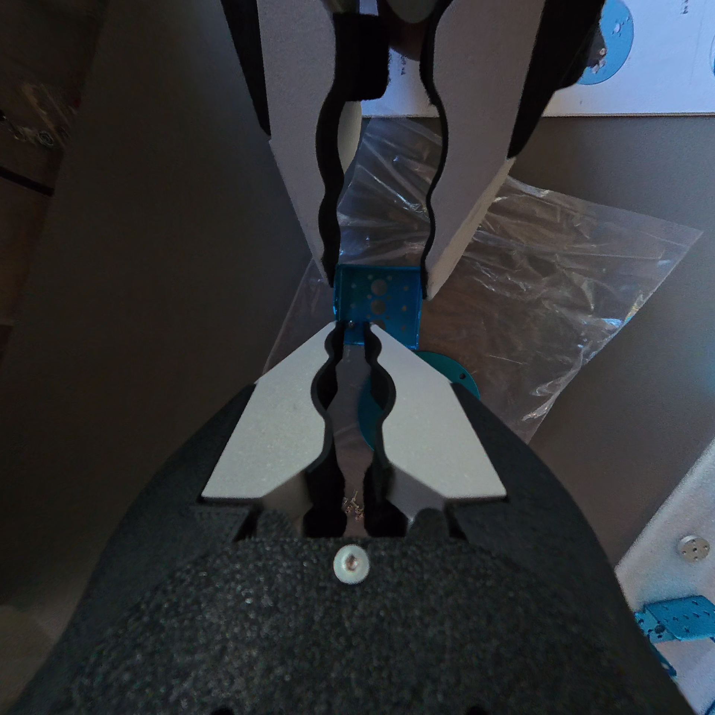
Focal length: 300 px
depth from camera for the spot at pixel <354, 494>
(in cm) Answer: around 20.9 cm
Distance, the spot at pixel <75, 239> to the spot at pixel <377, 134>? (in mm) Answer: around 184 mm
